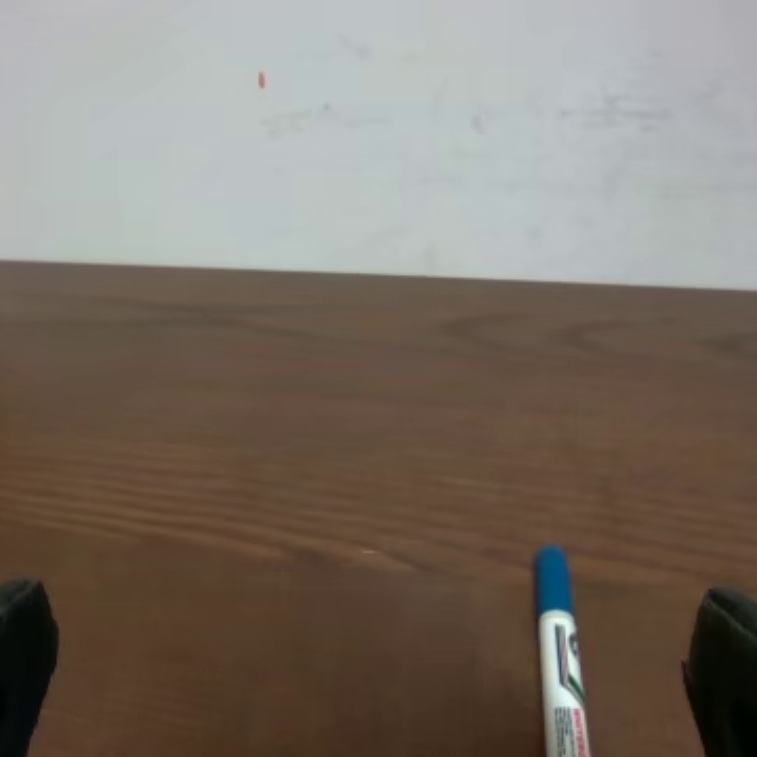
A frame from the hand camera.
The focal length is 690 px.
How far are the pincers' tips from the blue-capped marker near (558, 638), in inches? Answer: 7.9 in
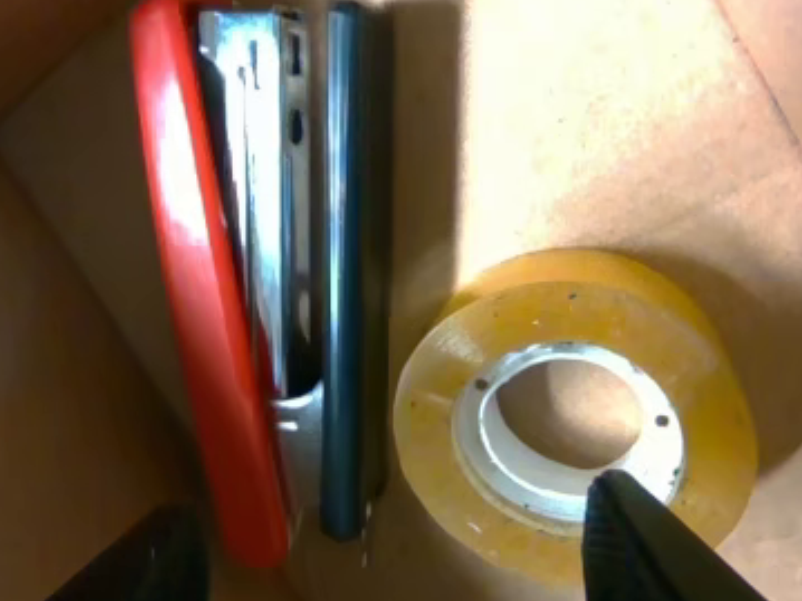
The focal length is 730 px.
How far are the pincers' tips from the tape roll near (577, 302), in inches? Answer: 1.9 in
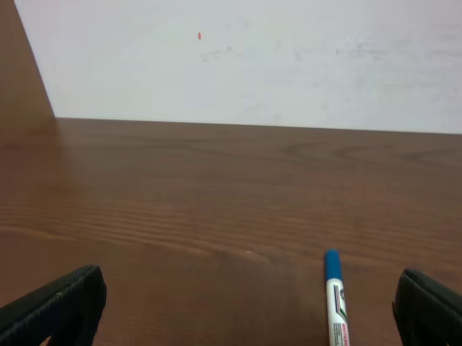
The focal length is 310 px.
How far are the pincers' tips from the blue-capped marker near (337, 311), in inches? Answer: 7.4 in
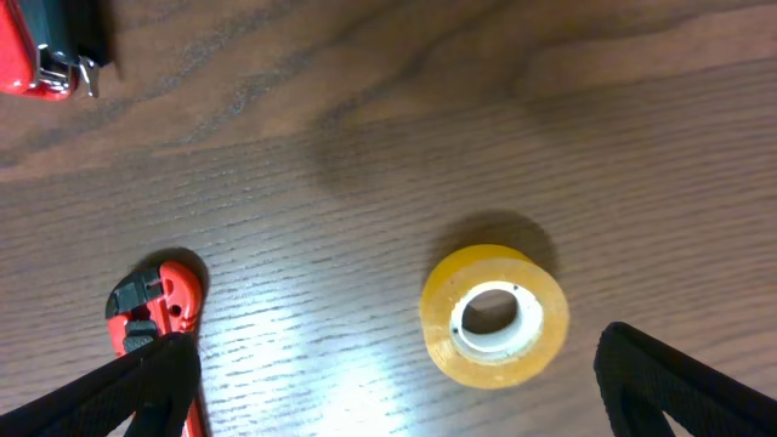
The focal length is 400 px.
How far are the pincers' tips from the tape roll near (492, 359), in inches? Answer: 3.1 in
